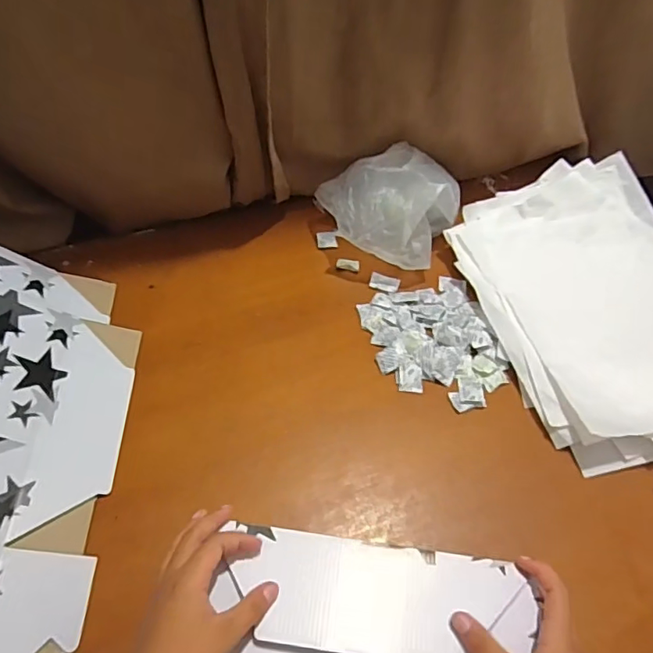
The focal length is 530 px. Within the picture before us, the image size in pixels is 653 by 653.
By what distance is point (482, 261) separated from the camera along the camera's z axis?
0.75m

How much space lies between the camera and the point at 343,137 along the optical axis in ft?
2.52

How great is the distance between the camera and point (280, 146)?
72.3 centimetres

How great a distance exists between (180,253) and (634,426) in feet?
2.12

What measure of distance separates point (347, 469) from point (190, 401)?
211 mm

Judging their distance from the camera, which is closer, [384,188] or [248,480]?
[248,480]

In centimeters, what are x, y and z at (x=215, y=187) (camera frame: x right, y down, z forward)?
(-15.6, -19.7, 75.6)

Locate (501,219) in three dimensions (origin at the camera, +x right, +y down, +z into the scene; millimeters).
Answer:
(256, -157, 784)

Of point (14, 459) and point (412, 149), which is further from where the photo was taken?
point (412, 149)

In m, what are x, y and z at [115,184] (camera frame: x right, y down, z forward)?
(-0.275, -0.185, 0.697)

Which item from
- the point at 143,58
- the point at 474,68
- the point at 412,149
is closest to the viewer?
the point at 143,58

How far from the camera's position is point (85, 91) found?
576mm

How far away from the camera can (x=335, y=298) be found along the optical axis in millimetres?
752

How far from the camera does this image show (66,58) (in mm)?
542

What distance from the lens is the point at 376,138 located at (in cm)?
78.2

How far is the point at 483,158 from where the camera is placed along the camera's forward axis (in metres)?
0.85

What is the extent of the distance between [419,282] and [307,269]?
0.17 m

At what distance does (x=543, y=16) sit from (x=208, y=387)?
0.63 meters

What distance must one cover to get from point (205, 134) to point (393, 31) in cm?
26.5

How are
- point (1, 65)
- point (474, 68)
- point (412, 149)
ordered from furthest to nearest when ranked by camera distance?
point (412, 149)
point (474, 68)
point (1, 65)

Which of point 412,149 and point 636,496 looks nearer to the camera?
point 636,496

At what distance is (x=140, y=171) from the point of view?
2.254 ft

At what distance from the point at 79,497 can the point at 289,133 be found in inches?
20.02
